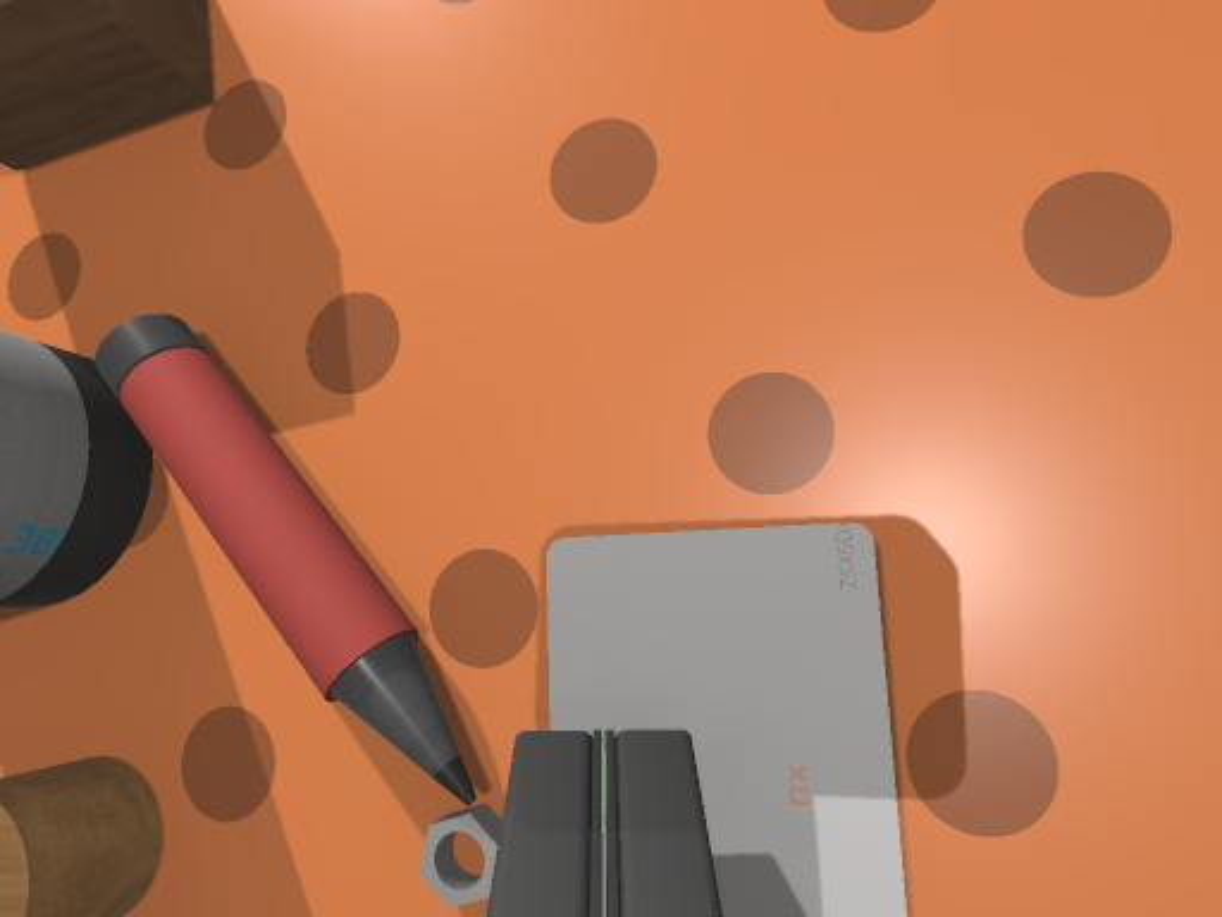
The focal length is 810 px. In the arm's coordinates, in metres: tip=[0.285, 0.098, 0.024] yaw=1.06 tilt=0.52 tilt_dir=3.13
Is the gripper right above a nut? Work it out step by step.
Nut: pixel (445, 858)
Spot straight below the gripper: (618, 772)
Gap right in the image ≈ -0.030 m
Gap up in the image ≈ -0.014 m
Image right, in the arm's axes = (cos(yaw), sin(yaw)) = (cos(1.06), sin(1.06)) = (0.489, 0.872)
Image up, in the arm's axes = (-sin(yaw), cos(yaw)) = (-0.872, 0.489)
Move = gap right × image right + gap up × image up = -0.030 × (0.489, 0.872) + (-0.014) × (-0.872, 0.489) = (-0.002, -0.033) m
Goal = tip + move = (0.285, 0.098) + (-0.002, -0.033) = (0.283, 0.065) m
Distance to move = √((-0.002)² + (-0.033)²) = 0.033 m
Lined up (within 0.02 m)? 0.033 ≥ 0.02, so no
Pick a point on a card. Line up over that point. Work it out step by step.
Card: pixel (748, 698)
Spot straight below the gripper: (618, 772)
Gap right in the image ≈ 0.021 m
Gap up in the image ≈ 0.012 m
Image right, in the arm's axes = (cos(yaw), sin(yaw)) = (cos(1.06), sin(1.06)) = (0.489, 0.872)
Image up, in the arm's axes = (-sin(yaw), cos(yaw)) = (-0.872, 0.489)
Move = gap right × image right + gap up × image up = 0.021 × (0.489, 0.872) + 0.012 × (-0.872, 0.489) = (0.000, 0.024) m
Goal = tip + move = (0.285, 0.098) + (0.000, 0.024) = (0.285, 0.122) m
Distance to move = √(0.000² + 0.024²) = 0.024 m
Already lined up (within 0.02 m)? 0.024 ≥ 0.02, so no
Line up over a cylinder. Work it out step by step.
Cylinder: pixel (77, 839)
Spot straight below the gripper: (618, 772)
Gap right in the image ≈ -0.090 m
Gap up in the image ≈ -0.011 m
Image right, in the arm's axes = (cos(yaw), sin(yaw)) = (cos(1.06), sin(1.06)) = (0.489, 0.872)
Image up, in the arm's axes = (-sin(yaw), cos(yaw)) = (-0.872, 0.489)
Move = gap right × image right + gap up × image up = -0.090 × (0.489, 0.872) + (-0.011) × (-0.872, 0.489) = (-0.034, -0.084) m
Goal = tip + move = (0.285, 0.098) + (-0.034, -0.084) = (0.251, 0.014) m
Distance to move = √((-0.034)² + (-0.084)²) = 0.091 m
Already lined up (within 0.02 m)? 0.091 ≥ 0.02, so no
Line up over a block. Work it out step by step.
Block: pixel (96, 70)
Spot straight below the gripper: (618, 772)
Gap right in the image ≈ -0.101 m
Gap up in the image ≈ 0.133 m
Image right, in the arm's axes = (cos(yaw), sin(yaw)) = (cos(1.06), sin(1.06)) = (0.489, 0.872)
Image up, in the arm's axes = (-sin(yaw), cos(yaw)) = (-0.872, 0.489)
Move = gap right × image right + gap up × image up = -0.101 × (0.489, 0.872) + 0.133 × (-0.872, 0.489) = (-0.165, -0.023) m
Goal = tip + move = (0.285, 0.098) + (-0.165, -0.023) = (0.120, 0.075) m
Distance to move = √((-0.165)² + (-0.023)²) = 0.167 m
Already lined up (within 0.02 m)? 0.167 ≥ 0.02, so no
